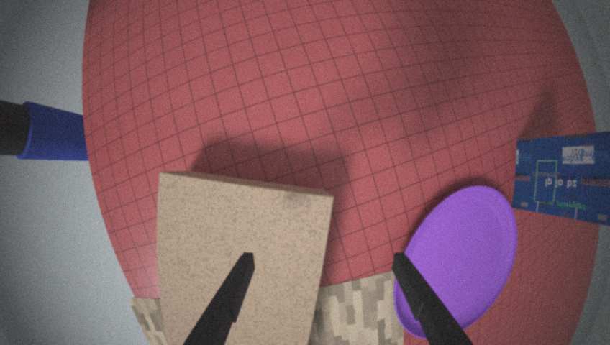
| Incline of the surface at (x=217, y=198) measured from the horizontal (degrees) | 0° |
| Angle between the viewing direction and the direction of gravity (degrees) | 4° |
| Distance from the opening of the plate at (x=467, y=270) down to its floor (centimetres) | 1.4cm |
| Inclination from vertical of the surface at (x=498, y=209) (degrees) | 65° |
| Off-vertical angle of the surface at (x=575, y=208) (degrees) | 0° |
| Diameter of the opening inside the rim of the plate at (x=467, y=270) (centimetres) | 19.2cm |
